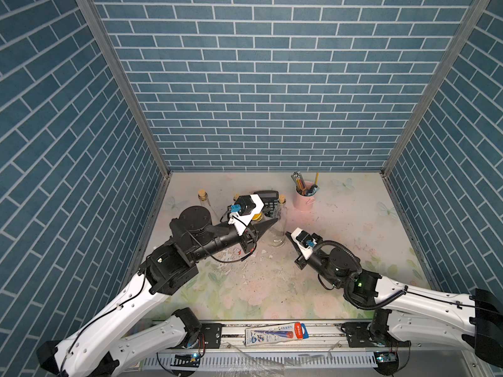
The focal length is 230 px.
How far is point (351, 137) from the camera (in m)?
1.114
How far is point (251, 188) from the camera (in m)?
1.162
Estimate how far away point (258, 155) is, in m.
1.194
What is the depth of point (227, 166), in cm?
125.5
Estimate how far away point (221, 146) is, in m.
1.150
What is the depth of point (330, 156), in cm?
120.3
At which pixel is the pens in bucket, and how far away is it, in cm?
(296, 176), 97.2 cm
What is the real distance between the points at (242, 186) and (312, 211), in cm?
37.0
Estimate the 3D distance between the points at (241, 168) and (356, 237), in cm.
67.4
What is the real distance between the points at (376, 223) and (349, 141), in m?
0.411
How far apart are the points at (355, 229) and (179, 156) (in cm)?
93.2
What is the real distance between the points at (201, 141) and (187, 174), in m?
0.213
